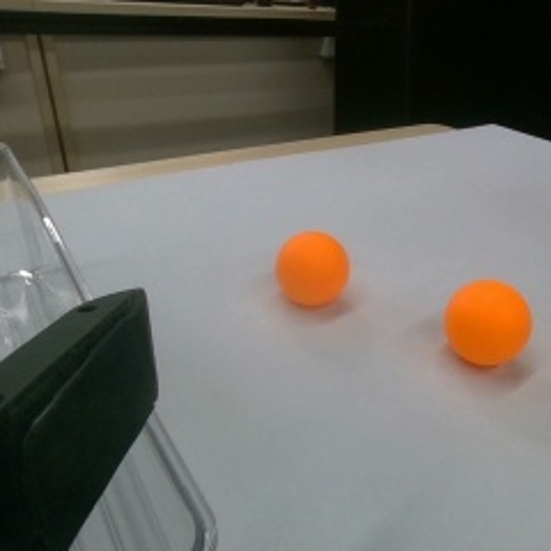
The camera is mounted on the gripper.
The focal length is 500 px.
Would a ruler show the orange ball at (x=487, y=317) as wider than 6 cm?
nope
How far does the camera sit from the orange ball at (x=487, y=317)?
around 21.9 cm
